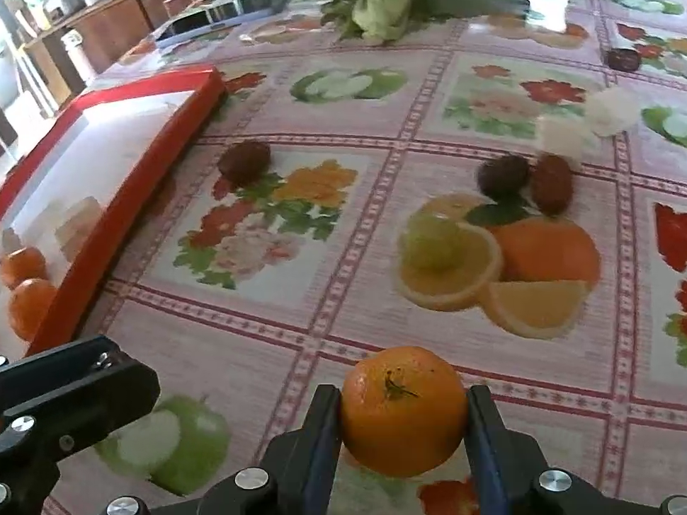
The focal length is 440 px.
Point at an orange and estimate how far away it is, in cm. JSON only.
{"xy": [401, 400], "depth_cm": 10.2}
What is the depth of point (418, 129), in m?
0.240
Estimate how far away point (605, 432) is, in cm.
13.7
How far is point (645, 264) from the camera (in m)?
0.172
